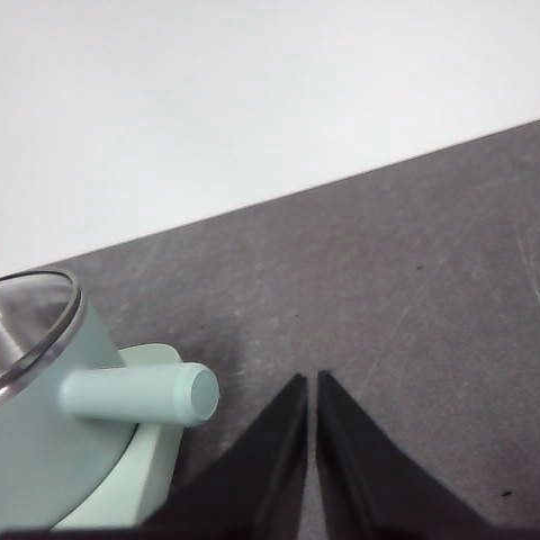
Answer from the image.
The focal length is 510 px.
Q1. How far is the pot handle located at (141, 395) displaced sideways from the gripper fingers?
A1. left 0.085 m

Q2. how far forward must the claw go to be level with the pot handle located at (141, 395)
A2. 0.112 m

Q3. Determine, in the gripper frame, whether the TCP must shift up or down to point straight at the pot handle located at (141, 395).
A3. down

